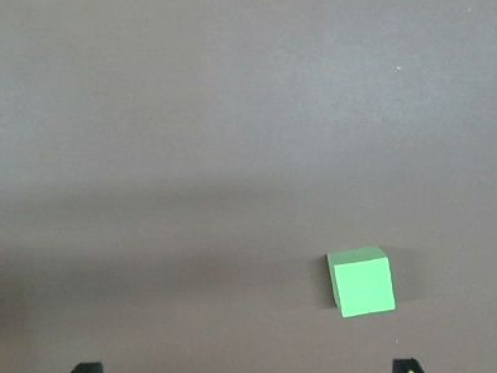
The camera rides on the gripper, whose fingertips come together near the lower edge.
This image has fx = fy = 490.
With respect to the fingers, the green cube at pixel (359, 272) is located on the right.
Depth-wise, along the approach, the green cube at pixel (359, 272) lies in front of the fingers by 35.8 centimeters.
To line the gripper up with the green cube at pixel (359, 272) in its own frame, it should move 9.8 centimeters right and 7.2 centimeters down.
